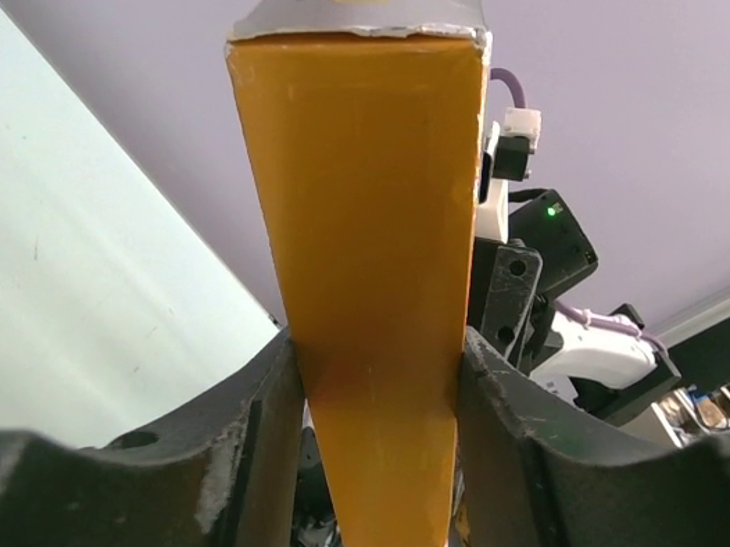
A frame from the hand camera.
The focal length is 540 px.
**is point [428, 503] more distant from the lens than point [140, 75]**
No

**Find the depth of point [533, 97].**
It's 73.3 cm away.

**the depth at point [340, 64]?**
Its depth is about 8.1 cm.

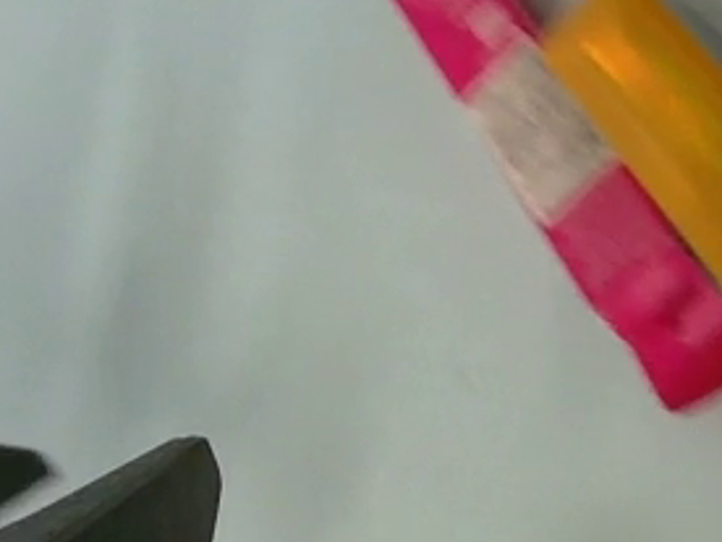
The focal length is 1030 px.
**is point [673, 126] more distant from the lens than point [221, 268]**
No

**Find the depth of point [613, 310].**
It's 30.8 cm away.

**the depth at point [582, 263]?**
Its depth is about 31.5 cm.

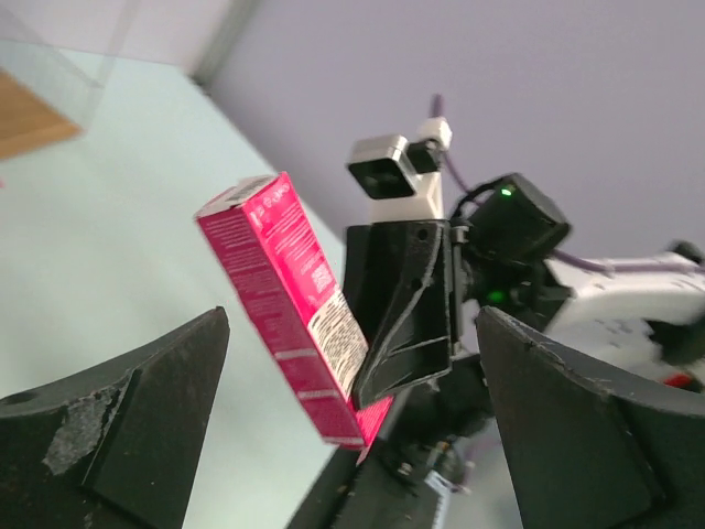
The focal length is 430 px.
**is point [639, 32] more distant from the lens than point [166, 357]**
Yes

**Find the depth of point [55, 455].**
It's 6.6 cm away.

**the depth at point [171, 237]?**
Its depth is about 55.4 cm.

